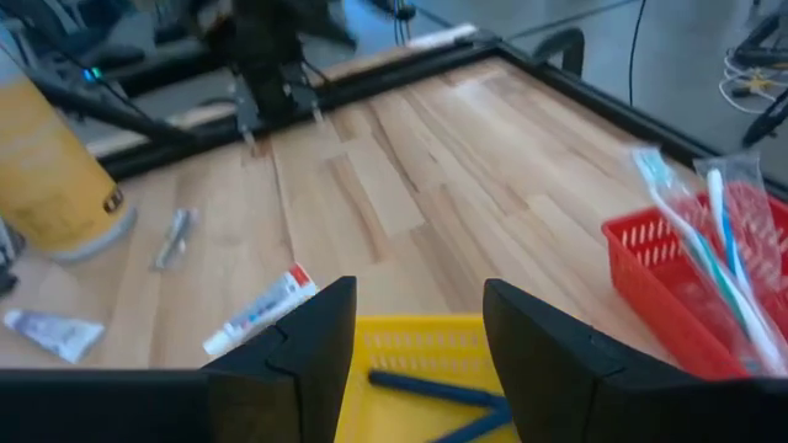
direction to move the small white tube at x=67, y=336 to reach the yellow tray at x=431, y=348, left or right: right
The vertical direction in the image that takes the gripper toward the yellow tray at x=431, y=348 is down.
